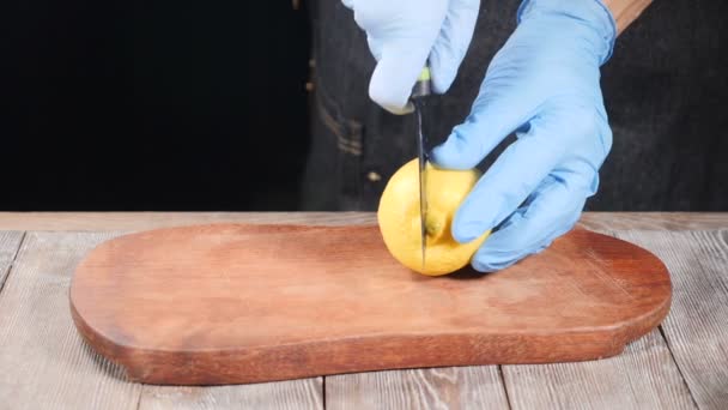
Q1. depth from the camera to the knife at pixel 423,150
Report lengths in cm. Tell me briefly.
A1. Somewhere near 77.0 cm.

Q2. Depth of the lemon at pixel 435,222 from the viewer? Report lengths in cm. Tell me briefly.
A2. Looks like 78.0 cm.

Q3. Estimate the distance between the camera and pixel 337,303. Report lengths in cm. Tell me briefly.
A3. I'd estimate 77.2 cm.

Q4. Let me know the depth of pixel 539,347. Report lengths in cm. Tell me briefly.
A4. Around 75.7 cm.

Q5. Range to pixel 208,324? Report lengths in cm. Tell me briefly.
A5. Somewhere near 75.1 cm.

